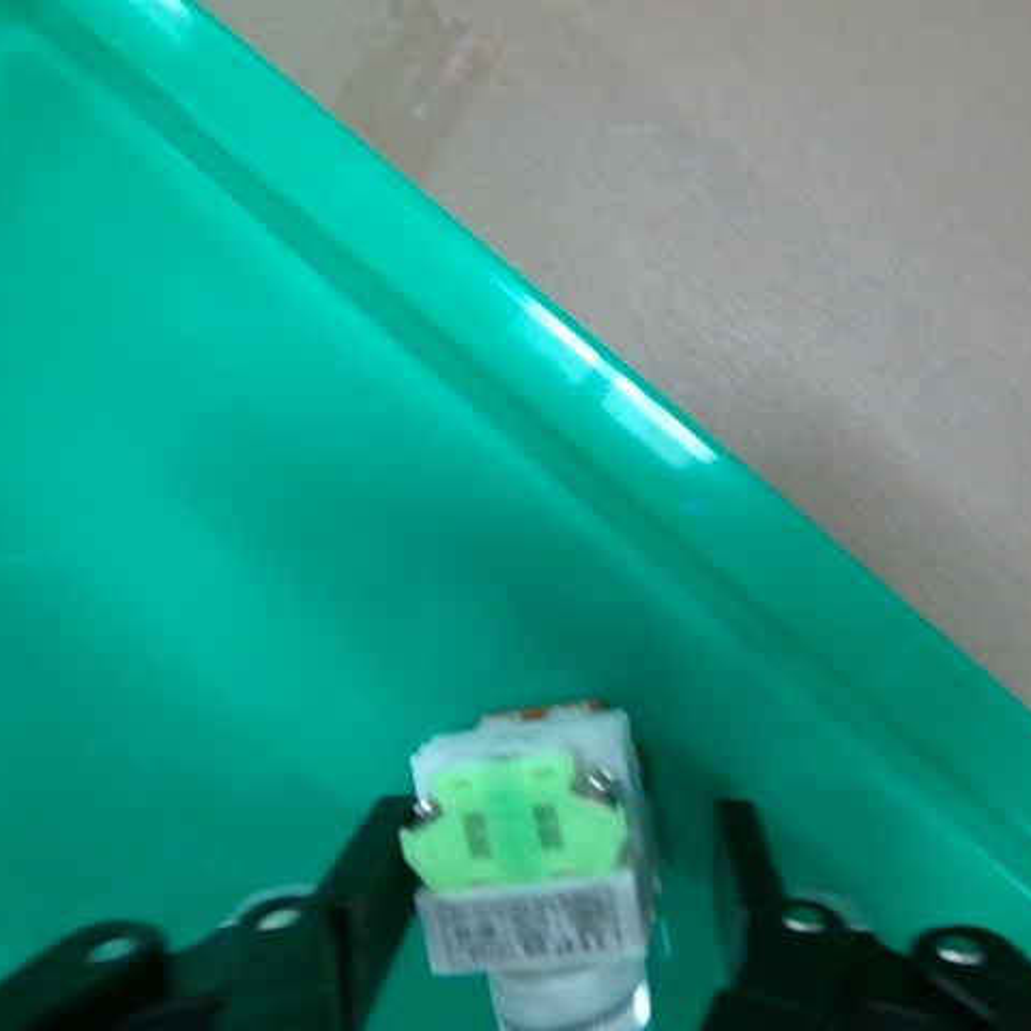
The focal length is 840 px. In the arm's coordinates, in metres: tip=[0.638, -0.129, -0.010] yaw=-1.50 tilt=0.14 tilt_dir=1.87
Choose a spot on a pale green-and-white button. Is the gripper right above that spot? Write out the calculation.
Pale green-and-white button: pixel (523, 845)
Spot straight below the gripper: (564, 839)
Offset right in the image ~ 0.001 m
Offset up in the image ~ 0.017 m
Image right, in the arm's axes = (cos(yaw), sin(yaw)) = (cos(-1.50), sin(-1.50)) = (0.071, -0.997)
Image up, in the arm's axes = (-sin(yaw), cos(yaw)) = (0.997, 0.071)
Move = offset right * image right + offset up * image up = 0.001 * (0.071, -0.997) + 0.017 * (0.997, 0.071) = (0.017, 0.000) m
Target = tip + move = (0.638, -0.129) + (0.017, 0.000) = (0.655, -0.129) m
Distance to move = sqrt(0.017**2 + 0.000**2) = 0.017 m
Lined up (within 0.02 m)? 0.017 < 0.02, so yes
